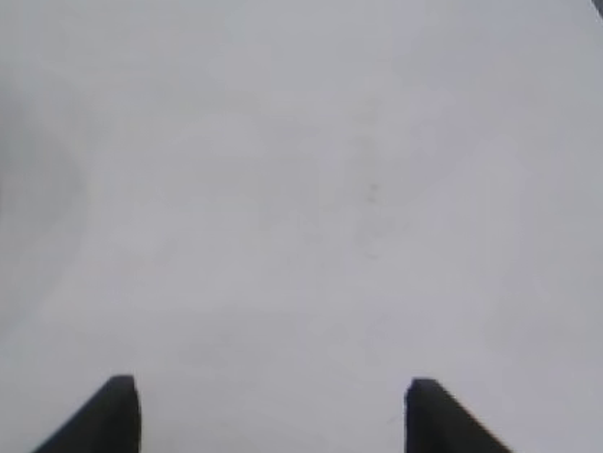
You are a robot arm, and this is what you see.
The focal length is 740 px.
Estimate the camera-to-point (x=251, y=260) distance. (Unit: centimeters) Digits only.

42.1

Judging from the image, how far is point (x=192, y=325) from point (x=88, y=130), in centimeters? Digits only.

18.0

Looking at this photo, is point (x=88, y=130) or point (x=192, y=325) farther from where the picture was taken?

point (x=88, y=130)

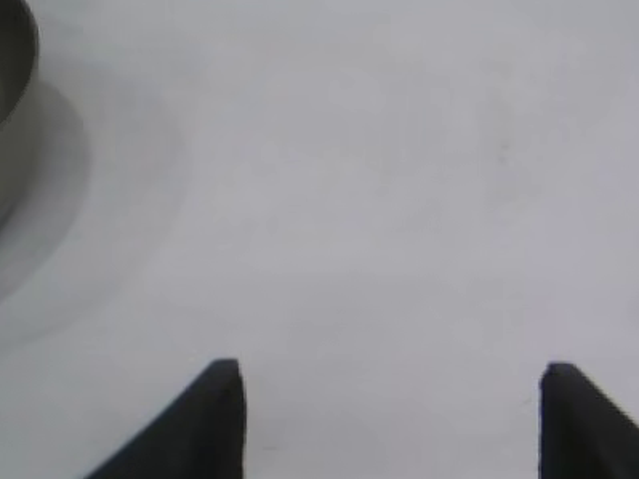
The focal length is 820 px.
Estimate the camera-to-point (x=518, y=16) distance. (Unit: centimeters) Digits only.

52.6

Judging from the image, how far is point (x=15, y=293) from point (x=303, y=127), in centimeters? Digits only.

17.4

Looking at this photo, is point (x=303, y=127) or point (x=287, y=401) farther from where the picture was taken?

point (x=303, y=127)

